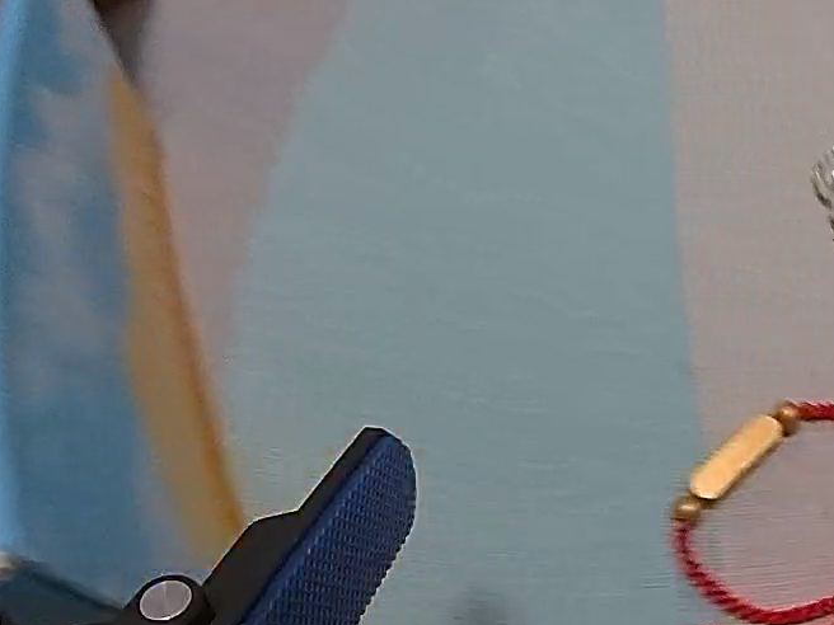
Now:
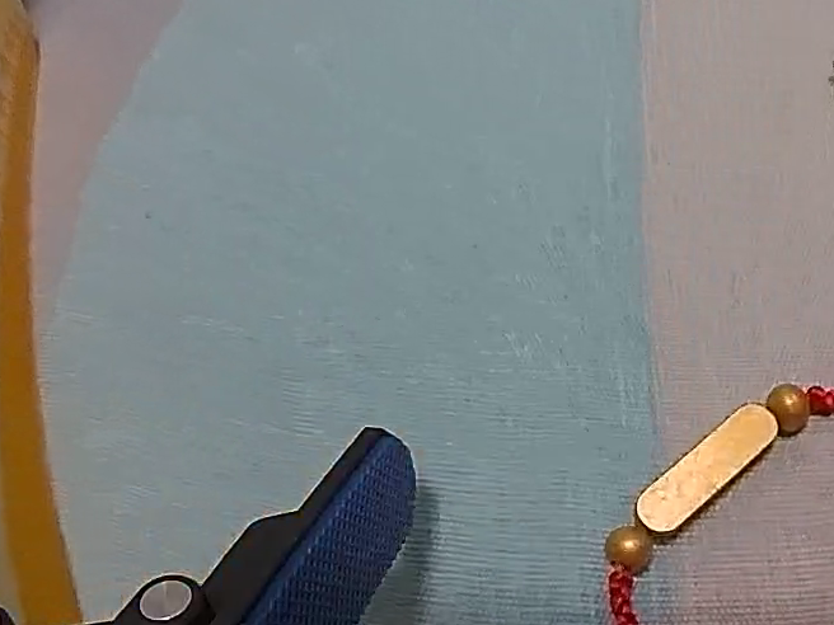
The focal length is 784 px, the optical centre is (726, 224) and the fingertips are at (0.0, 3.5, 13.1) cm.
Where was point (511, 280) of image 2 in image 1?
[591, 334]
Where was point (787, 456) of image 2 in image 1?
[788, 449]
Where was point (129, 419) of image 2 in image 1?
[298, 453]
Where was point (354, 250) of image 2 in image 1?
[470, 319]
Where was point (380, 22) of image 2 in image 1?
[465, 136]
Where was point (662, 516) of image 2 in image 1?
[707, 489]
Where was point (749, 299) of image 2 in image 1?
[758, 344]
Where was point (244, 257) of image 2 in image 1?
[386, 327]
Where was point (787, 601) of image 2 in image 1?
[792, 544]
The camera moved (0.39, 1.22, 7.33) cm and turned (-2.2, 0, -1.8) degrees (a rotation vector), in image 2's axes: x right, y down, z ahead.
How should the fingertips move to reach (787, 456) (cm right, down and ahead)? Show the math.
In image 1: (788, 449)
Lens distortion: small
With the camera's turn undone = (788, 449) rotated by (2.2, 0, 1.8) degrees = (781, 419)
Shift in y = 419 - 456 = -37 px
Pixels from centre = 419 - 224 = 195 px
Depth = (focal length · move down - pixels from centre · move ahead) / shift = (784 · 1.22 - 195 · 7.33) / (-37) = (956.48 - 1429.35) / (-37) = -472.87 / (-37) = 12.8 cm
Right of the camera = (x - centre x) · depth / focal length = (787 - 726) · 12.8 / 784 = 1.0 cm
Down from the camera = (y - centre y) · depth / focal length = (456 - 224) · 12.8 / 784 = 3.8 cm
From the fingertips = (right, down, depth) - fingertips = (1.0, 3.8, 12.8) - (0.0, 3.5, 13.1) = (1.0, 0.3, -0.3) cm
Between the fingers? yes
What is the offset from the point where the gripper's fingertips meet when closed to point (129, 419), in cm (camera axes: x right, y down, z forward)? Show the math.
In image 1: (298, 453)
Lens distortion: too large to triangulate
Depth by eye ≈ 12.8 cm
Right of the camera ≈ -12.8 cm
Down from the camera ≈ 4.2 cm
From the fingertips = (right, down, depth) - fingertips = (-12.8, 4.2, 12.8) - (0.0, 3.5, 13.1) = (-12.8, 0.7, -0.3) cm
Between the fingers? no
